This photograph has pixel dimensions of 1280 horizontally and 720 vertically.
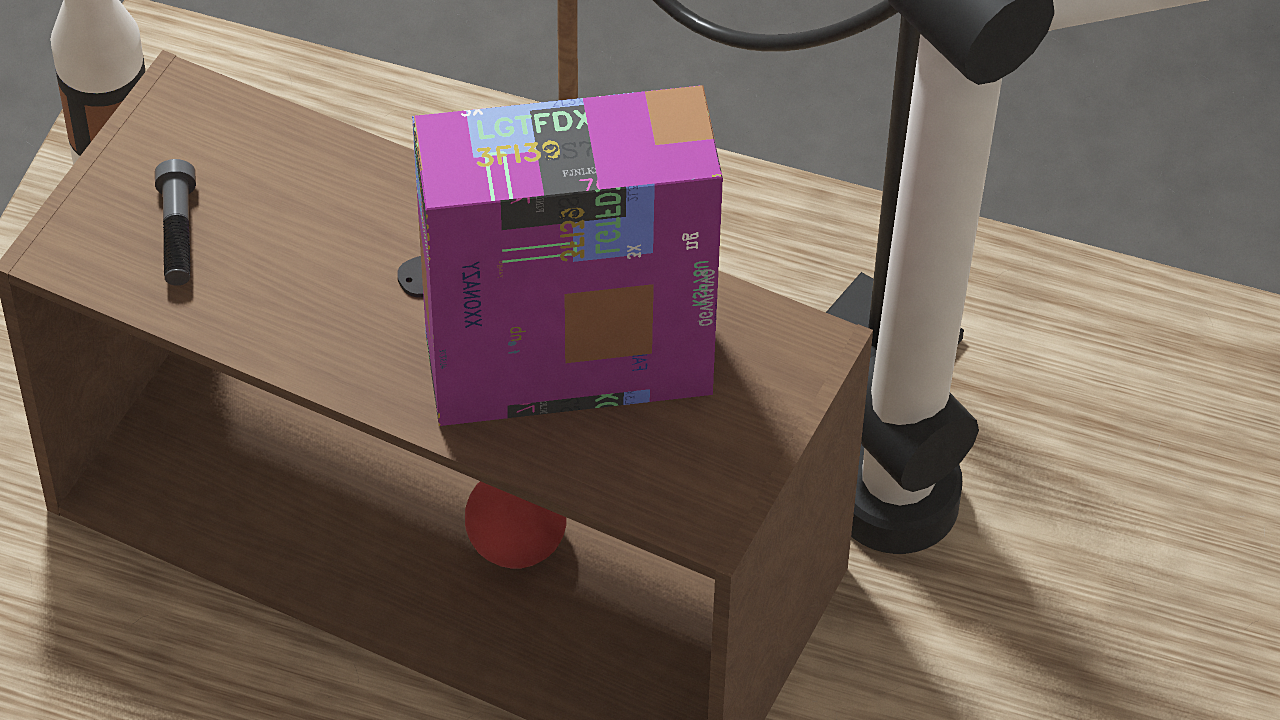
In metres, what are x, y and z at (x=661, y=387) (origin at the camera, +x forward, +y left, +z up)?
(2.040, -0.012, -0.016)

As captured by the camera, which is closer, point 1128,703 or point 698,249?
point 698,249

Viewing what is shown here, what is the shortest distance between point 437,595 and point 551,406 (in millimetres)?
269

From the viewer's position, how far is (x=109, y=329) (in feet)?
7.450

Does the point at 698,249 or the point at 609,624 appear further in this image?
the point at 609,624

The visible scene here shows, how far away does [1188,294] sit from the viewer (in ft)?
7.972

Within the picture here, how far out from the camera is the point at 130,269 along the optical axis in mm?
2106

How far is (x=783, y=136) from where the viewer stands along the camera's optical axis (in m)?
3.682

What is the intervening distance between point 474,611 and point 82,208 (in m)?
0.365

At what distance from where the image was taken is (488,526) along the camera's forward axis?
2236 mm

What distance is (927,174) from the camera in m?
2.022

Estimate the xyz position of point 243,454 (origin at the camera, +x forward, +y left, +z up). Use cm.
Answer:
(232.8, 26.3, -6.3)

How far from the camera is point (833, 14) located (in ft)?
12.419

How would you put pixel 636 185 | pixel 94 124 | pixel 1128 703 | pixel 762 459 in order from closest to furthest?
pixel 636 185 → pixel 762 459 → pixel 1128 703 → pixel 94 124

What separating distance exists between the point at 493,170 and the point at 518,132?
3.0 centimetres

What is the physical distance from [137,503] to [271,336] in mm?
275

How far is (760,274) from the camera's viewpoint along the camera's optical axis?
243.6cm
